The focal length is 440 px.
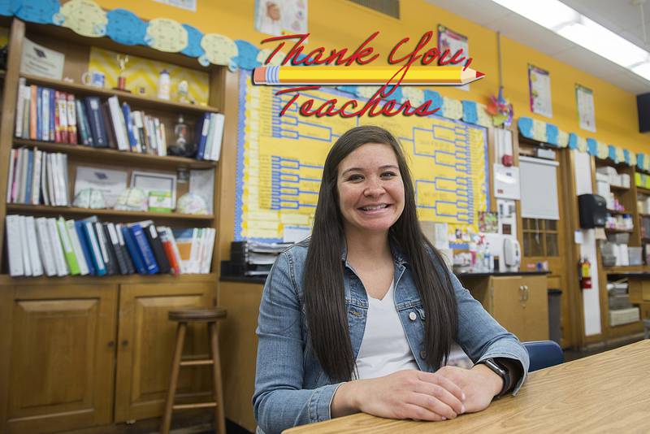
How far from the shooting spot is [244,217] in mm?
3283

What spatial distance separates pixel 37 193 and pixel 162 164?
81 centimetres

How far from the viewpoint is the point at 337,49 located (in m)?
3.97

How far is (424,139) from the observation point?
4363mm

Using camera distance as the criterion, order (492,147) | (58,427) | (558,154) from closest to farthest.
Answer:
(58,427), (492,147), (558,154)

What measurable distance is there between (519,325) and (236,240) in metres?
2.35

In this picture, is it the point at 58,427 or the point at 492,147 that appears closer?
the point at 58,427

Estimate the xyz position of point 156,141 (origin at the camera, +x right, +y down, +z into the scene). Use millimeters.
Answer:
(-1159, -517, 3045)

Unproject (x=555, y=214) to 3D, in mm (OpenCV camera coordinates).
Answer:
(2891, -36, 5559)

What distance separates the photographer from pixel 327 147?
12.3 ft

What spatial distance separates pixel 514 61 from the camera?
5.31 metres

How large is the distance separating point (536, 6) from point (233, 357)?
373 cm

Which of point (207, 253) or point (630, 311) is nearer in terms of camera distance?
point (207, 253)

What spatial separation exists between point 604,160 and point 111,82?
6.50 metres

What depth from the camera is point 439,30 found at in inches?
183

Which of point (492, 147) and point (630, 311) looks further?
point (630, 311)

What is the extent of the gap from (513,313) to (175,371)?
2.57 meters

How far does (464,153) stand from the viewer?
4645 mm

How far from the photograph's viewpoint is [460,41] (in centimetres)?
480

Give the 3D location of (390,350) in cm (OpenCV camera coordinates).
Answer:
(17, 35, 116)

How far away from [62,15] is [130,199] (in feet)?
3.95

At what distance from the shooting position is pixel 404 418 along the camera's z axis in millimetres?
749

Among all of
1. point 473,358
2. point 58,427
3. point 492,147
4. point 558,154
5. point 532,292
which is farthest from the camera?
point 558,154
